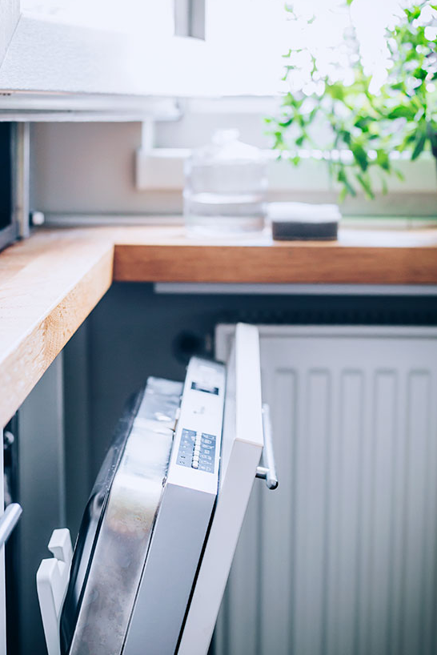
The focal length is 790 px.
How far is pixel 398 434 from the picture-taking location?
3.51ft

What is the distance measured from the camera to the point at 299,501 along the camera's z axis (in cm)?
107

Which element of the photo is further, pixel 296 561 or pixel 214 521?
pixel 296 561

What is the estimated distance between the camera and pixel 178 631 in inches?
21.4

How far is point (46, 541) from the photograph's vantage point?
2.89 feet

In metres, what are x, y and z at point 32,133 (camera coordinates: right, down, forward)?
(-0.28, -0.29, 1.20)

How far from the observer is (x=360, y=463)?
42.2 inches

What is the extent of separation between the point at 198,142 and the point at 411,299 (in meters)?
0.43

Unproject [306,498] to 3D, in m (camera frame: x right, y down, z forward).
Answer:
(0.12, 0.23, 1.08)

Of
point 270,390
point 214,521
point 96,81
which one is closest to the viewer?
point 214,521

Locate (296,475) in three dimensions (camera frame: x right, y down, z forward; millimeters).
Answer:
(106, 200, 1070)

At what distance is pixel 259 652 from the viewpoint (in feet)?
3.57

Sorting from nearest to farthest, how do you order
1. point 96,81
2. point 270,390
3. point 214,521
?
1. point 214,521
2. point 96,81
3. point 270,390

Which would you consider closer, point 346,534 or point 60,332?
point 60,332

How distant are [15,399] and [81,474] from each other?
0.75 meters

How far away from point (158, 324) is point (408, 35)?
1.71 ft

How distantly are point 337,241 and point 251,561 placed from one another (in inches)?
17.5

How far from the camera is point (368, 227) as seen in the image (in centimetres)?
120

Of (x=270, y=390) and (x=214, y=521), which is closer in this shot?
(x=214, y=521)

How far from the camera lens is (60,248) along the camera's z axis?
2.96 ft

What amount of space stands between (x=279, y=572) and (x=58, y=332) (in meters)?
0.62

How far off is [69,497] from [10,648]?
44 cm

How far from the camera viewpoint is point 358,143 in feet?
3.39
